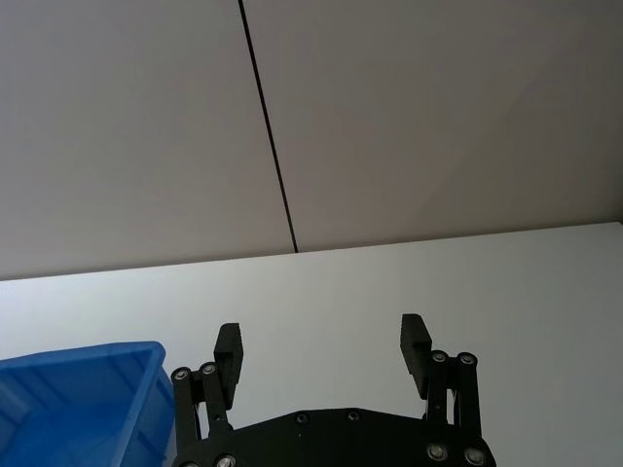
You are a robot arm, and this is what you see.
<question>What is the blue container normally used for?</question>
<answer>It is normally used for holding or storing items.</answer>
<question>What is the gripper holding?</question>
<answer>Nothing</answer>
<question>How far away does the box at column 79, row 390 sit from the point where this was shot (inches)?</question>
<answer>14.6</answer>
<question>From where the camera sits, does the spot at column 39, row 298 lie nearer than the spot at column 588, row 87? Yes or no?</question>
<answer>No</answer>
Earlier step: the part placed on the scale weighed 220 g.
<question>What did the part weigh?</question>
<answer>220 g</answer>
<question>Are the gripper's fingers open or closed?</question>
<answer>The gripper's fingers are open.</answer>
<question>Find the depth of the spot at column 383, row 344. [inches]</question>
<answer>15.9</answer>
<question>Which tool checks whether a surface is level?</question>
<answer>A spirit level</answer>
